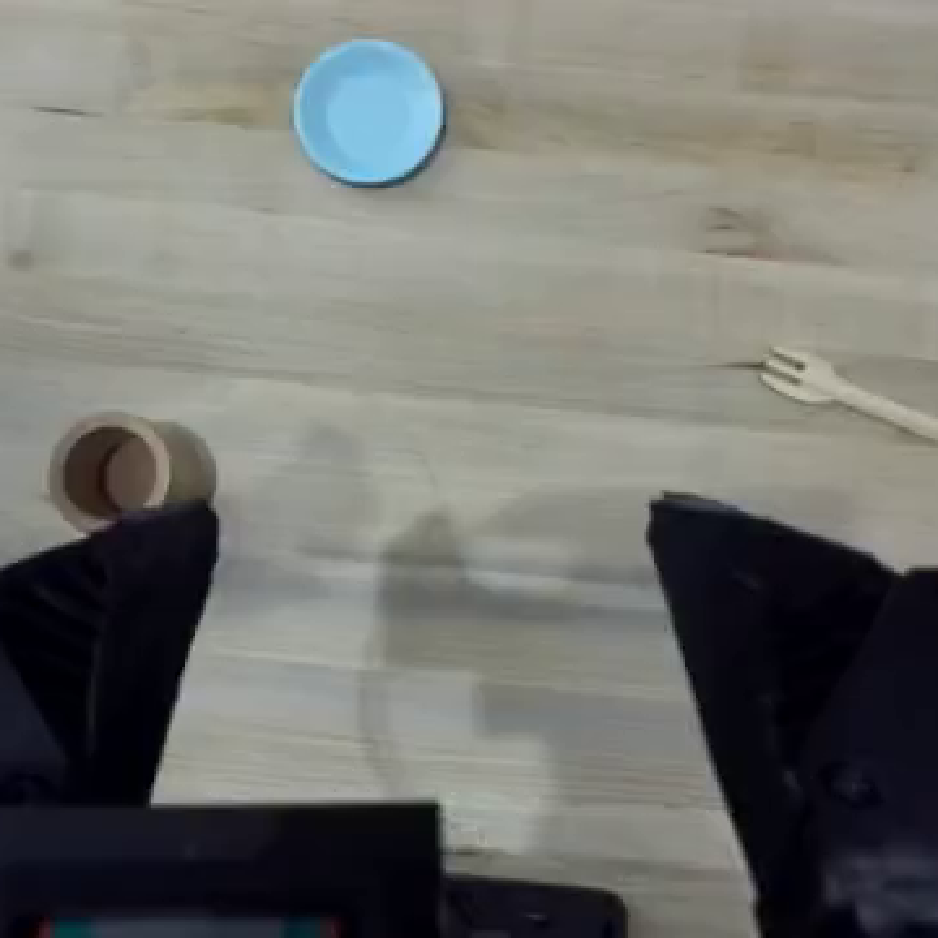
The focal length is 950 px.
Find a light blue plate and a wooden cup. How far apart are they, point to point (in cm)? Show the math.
Light blue plate: pixel (371, 95), depth ~ 51.1 cm
Wooden cup: pixel (134, 465), depth ~ 48.0 cm
Offset across the image ~ 23.0 cm
Depth offset = 51.1 - 48.0 = 3.1 cm
Total distance = sqrt(offset across the image**2 + depth offset**2) = sqrt(23.0**2 + 3.1**2) = 23.2 cm
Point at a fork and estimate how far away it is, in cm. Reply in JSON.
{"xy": [798, 373], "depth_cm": 50.0}
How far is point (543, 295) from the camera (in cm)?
50.8
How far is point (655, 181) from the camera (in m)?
0.512
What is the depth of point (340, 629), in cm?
49.5
